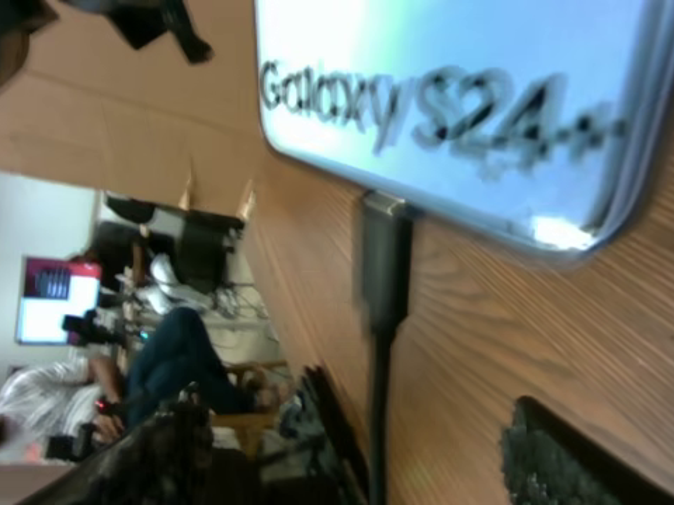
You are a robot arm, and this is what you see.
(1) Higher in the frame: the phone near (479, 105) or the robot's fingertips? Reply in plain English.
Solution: The phone near (479, 105) is higher in the frame.
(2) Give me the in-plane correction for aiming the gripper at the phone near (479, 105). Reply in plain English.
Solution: Shift 0.012m right and 0.065m up.
